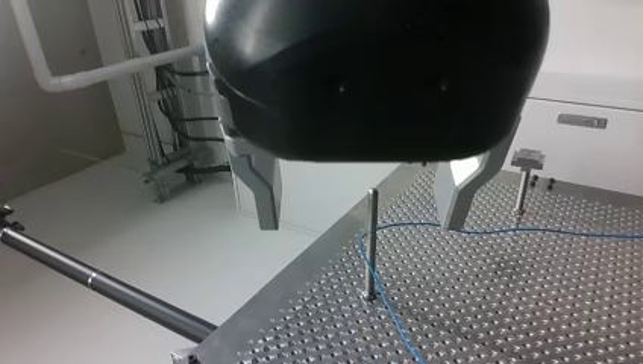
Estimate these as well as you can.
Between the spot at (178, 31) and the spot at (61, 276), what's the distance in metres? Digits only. 1.20
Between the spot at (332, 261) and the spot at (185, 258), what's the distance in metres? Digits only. 1.32
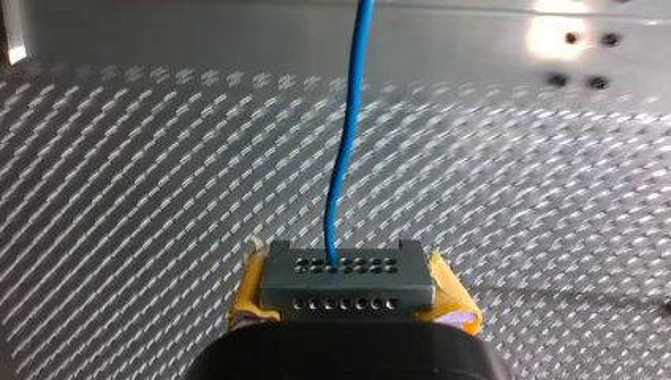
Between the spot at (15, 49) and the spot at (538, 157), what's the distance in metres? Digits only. 0.42
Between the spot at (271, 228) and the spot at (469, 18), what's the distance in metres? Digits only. 0.23
